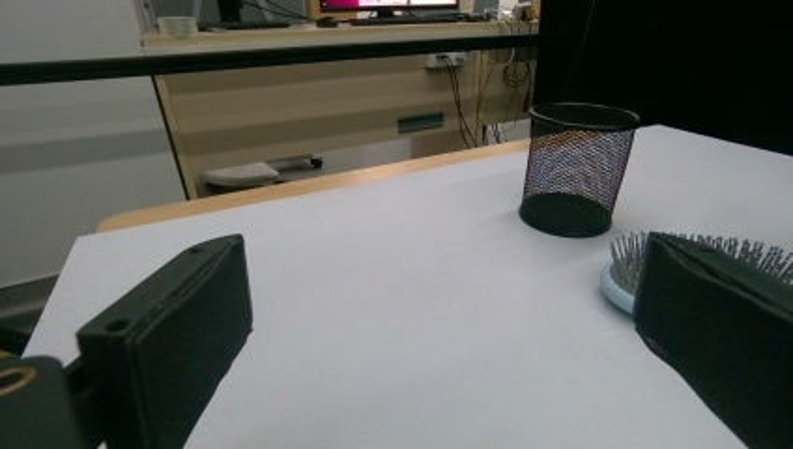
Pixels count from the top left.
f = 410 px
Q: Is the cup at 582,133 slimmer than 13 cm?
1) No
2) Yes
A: 2
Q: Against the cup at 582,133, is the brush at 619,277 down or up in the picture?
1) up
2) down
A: 2
